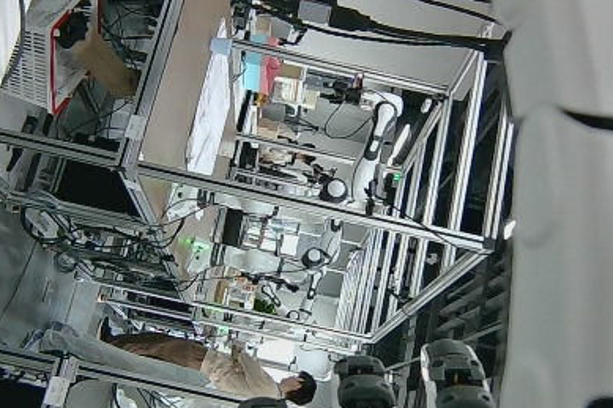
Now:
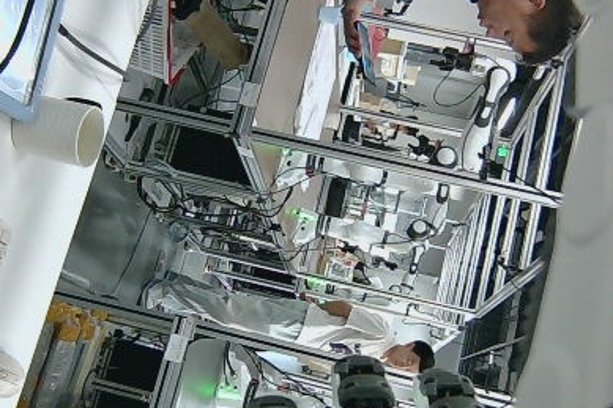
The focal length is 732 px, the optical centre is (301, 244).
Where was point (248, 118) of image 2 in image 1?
[133, 152]
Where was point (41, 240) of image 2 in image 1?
out of view
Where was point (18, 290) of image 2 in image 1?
out of view
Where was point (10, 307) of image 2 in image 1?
out of view
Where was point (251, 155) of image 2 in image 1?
[138, 188]
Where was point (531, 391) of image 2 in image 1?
on the gripper
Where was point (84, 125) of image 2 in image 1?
out of view
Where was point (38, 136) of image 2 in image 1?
out of view
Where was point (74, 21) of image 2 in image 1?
out of view
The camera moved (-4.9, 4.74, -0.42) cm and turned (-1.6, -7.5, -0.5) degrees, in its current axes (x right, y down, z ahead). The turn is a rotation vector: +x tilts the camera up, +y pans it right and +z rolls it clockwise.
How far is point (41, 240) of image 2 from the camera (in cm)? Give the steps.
Match in image 1: out of view, so can't triangulate
Depth by eye ≈ 111.2 cm
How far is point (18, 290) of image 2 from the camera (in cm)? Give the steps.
Match in image 1: out of view, so can't triangulate
Depth by eye ≈ 107.4 cm
